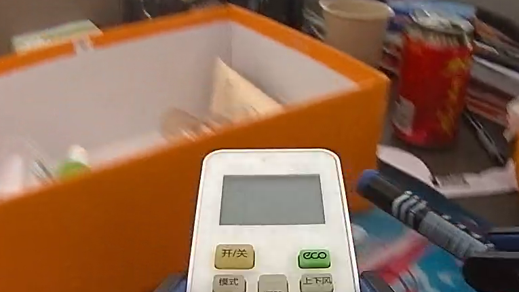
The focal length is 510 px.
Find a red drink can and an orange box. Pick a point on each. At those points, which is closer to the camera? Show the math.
Red drink can: pixel (436, 60), depth: about 40.1 cm
Orange box: pixel (55, 250), depth: about 22.1 cm
Compare the depths: 22.1 < 40.1
Closer to the camera: orange box
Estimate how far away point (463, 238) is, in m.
0.20
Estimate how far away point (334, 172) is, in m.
0.18
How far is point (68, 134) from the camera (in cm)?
40.1
